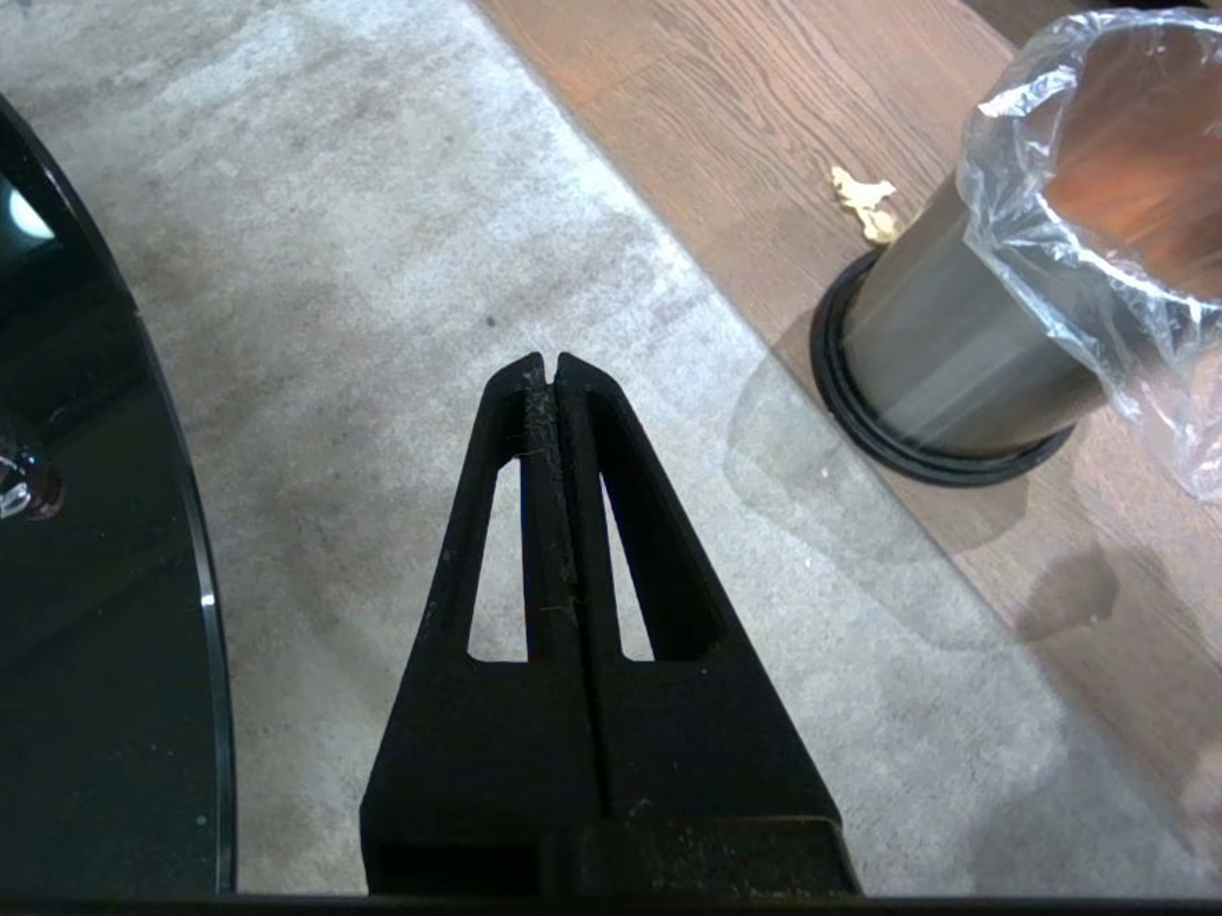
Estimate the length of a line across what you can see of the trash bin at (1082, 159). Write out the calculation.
Physical span: about 27.1 cm
Edge pixels: (1082, 14), (1082, 415)
Span in pixels = 415 - 14 = 401 px
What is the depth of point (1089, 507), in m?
0.753
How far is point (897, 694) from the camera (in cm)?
70.5
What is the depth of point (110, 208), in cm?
86.0
